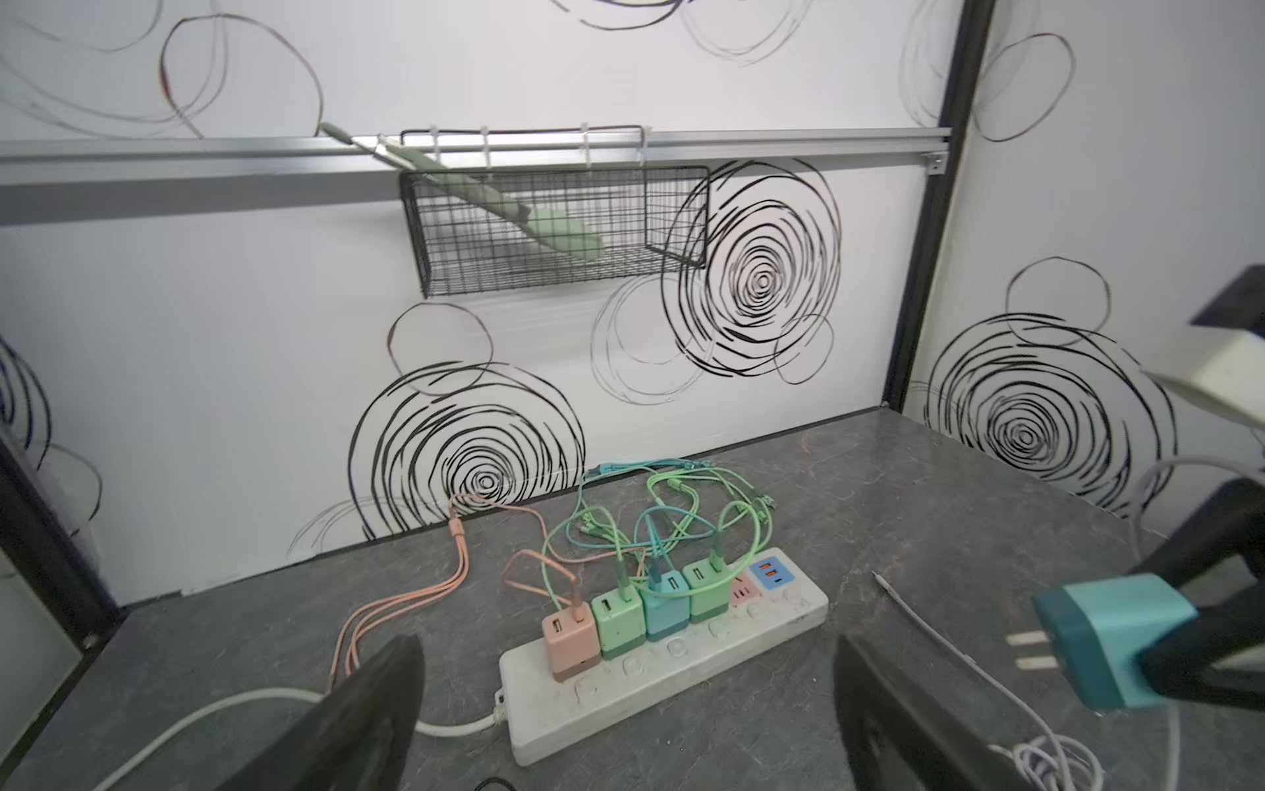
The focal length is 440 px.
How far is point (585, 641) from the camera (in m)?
0.35
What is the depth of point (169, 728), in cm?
37.2
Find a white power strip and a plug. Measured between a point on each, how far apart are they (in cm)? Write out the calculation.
White power strip: at (555, 712), depth ≈ 34.0 cm
Plug: at (1104, 619), depth ≈ 17.9 cm
Gap in the image plane ≈ 28.7 cm
Depth gap = 34.0 - 17.9 = 16.1 cm
Distance = √(gap in the image plane² + depth gap²) = √(28.7² + 16.1²) = 32.9 cm
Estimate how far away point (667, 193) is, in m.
0.59
